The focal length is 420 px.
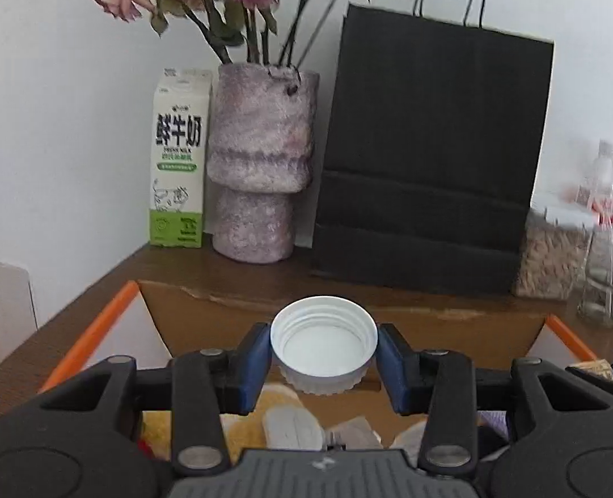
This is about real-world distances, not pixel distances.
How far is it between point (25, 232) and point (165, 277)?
0.459 metres

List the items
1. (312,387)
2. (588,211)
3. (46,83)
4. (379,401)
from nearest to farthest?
(312,387)
(379,401)
(588,211)
(46,83)

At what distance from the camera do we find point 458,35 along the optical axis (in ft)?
1.382

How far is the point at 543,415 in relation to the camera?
6.7 centimetres

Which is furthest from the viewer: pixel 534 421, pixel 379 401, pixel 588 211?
pixel 588 211

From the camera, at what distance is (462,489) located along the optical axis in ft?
0.168

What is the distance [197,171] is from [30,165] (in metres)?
0.394

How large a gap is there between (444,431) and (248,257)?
1.553 feet

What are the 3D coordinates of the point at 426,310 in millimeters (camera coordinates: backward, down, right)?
(-299, 45, 87)

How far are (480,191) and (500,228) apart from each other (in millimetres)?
52

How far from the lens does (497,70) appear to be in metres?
0.419

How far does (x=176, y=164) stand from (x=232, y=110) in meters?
0.109

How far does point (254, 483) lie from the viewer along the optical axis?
55 millimetres

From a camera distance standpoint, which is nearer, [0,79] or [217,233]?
[217,233]

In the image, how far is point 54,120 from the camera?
0.615m

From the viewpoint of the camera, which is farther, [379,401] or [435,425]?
[379,401]

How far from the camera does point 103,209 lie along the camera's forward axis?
0.656 metres

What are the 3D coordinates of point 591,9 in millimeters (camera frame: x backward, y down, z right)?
(-450, -353, 422)

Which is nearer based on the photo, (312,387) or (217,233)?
(312,387)

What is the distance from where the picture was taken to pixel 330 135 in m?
0.467

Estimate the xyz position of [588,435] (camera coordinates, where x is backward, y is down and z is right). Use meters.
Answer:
(-0.056, 0.033, 0.048)

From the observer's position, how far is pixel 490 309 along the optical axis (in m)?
0.467

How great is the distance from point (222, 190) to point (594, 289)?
19.57 inches
